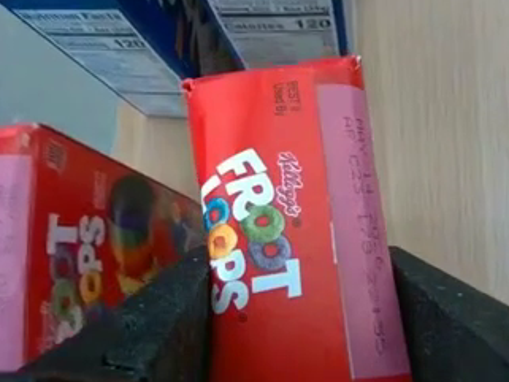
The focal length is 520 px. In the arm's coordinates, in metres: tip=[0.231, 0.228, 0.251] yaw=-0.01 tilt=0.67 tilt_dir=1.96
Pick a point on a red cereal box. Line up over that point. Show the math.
Red cereal box: pixel (308, 373)
Where the gripper would land: (299, 267)
Gap right in the image ≈ 0.006 m
Gap up in the image ≈ -0.019 m
Image right, in the arm's axes = (cos(yaw), sin(yaw)) = (cos(-0.01), sin(-0.01)) = (1.000, -0.010)
Image up, in the arm's axes = (-sin(yaw), cos(yaw)) = (0.010, 1.000)
Move = gap right × image right + gap up × image up = 0.006 × (1.000, -0.010) + (-0.019) × (0.010, 1.000) = (0.006, -0.019) m
Target = tip + move = (0.231, 0.228) + (0.006, -0.019) = (0.237, 0.209) m
Length of the move = √(0.006² + (-0.019)²) = 0.01992 m
Lined up before the move (within 0.02 m)? 0.01992 < 0.02, so yes
